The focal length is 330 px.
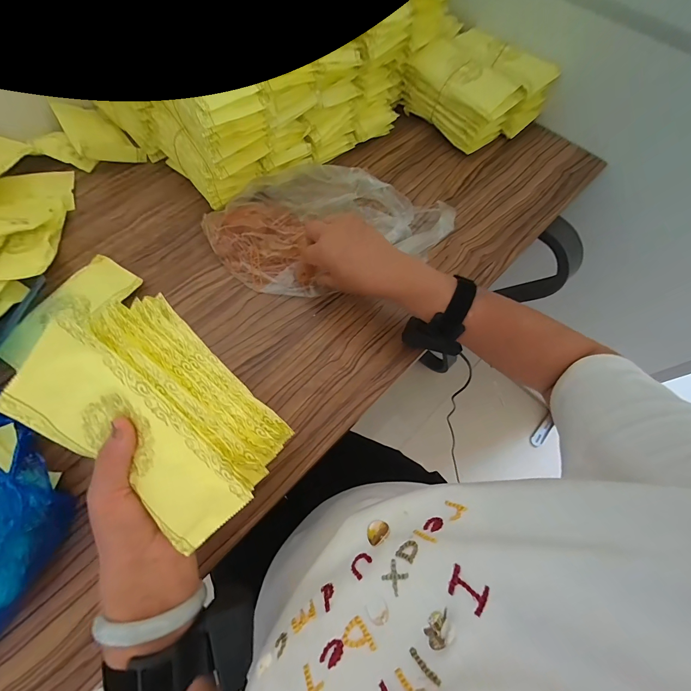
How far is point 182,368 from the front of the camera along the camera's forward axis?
0.258 m

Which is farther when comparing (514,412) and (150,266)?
(514,412)

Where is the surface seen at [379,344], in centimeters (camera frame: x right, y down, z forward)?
(4.4, -0.2, 42.8)

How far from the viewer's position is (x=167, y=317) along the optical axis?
28.6 centimetres

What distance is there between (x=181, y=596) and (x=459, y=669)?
20.0cm

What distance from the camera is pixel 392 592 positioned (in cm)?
22.3

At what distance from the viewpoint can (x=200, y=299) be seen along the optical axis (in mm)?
444

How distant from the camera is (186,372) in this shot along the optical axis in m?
0.257

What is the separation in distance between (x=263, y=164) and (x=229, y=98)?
0.102m

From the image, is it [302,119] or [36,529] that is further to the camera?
[302,119]

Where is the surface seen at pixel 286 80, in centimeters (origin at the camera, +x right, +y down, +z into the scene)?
(-7.3, -33.0, 41.0)

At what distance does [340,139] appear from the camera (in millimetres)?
542

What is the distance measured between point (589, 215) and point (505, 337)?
1.241 ft

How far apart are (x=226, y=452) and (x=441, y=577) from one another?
0.164 m

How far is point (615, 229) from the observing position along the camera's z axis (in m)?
0.514

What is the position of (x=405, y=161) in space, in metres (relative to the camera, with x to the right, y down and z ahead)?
(0.102, -0.315, 0.564)

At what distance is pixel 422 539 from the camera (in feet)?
0.772

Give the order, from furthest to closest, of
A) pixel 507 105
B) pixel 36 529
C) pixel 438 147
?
pixel 438 147 > pixel 507 105 > pixel 36 529

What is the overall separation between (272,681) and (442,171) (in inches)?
25.31

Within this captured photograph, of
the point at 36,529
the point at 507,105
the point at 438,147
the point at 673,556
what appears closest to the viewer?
the point at 673,556

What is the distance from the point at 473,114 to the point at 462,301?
1.191 ft

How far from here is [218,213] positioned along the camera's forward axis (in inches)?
18.43
